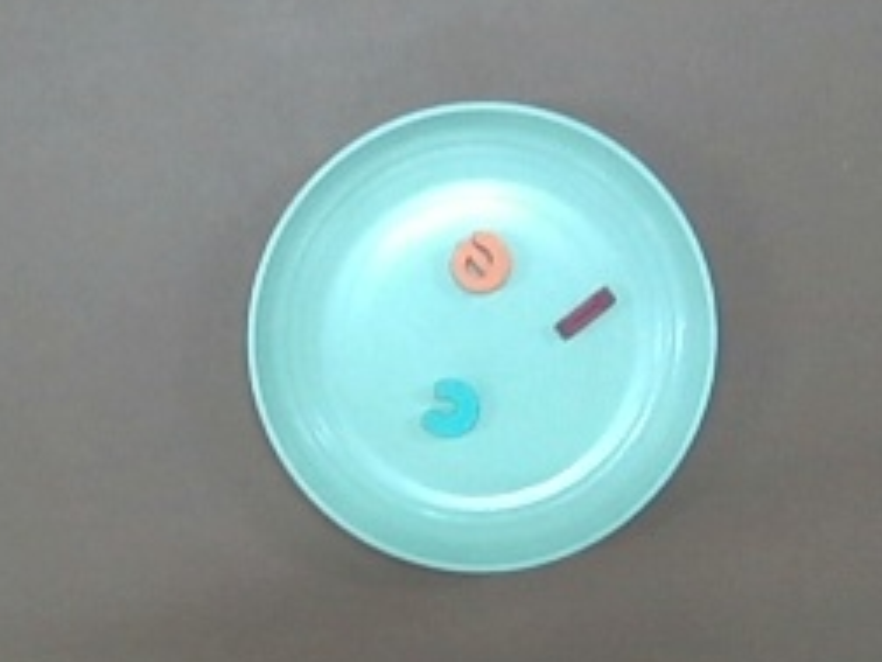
Question: Please work out how wide the green plate is. Use cm. Tell me briefly.
Answer: 19.9cm, roughly.

Question: Depth to the green plate, please. Use cm. Tell me briefly.
Answer: The camera is 58.8cm from the green plate.

